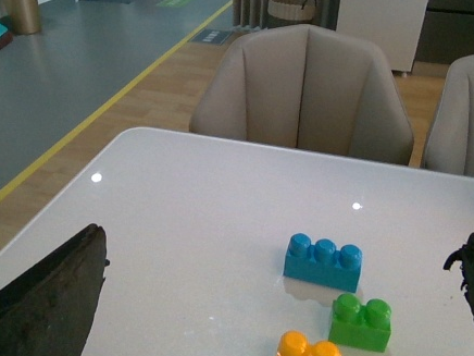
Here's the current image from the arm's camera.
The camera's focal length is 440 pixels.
Operator: Set the gripper width for the green block at (x=359, y=326): how wide is it? A rough figure will do.
Robot: Just about 6 centimeters.
Operator: Figure out whether the blue block at (x=323, y=265) or the green block at (x=359, y=326) is nearer the camera.
Robot: Looks like the green block.
Operator: Estimate the distance that separates the green block at (x=359, y=326) and the blue block at (x=323, y=265). A rough figure will do.
Robot: roughly 9 centimeters
Operator: What is the length of the blue block at (x=323, y=265) at its widest or tallest, whichever is longer? A rough figure will do.
Robot: Roughly 9 centimeters at its longest.
